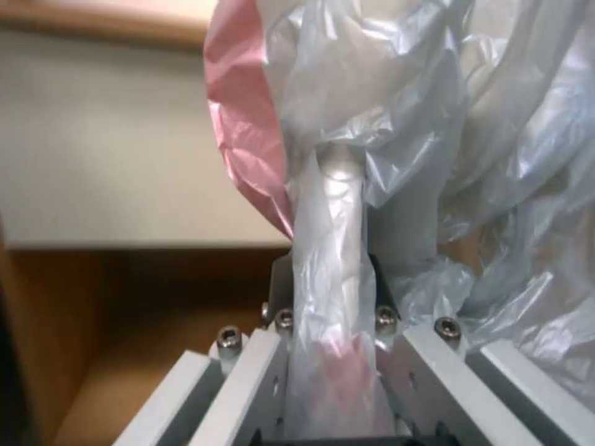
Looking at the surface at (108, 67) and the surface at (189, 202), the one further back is the surface at (189, 202).
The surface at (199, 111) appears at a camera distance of 29 cm.
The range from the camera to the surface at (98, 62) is 26 cm.
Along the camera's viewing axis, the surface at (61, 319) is 39 cm out.
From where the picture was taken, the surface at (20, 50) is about 25 cm away.
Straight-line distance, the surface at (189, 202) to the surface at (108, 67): 11 cm.
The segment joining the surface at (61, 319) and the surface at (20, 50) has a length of 26 cm.
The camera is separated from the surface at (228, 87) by 13 cm.
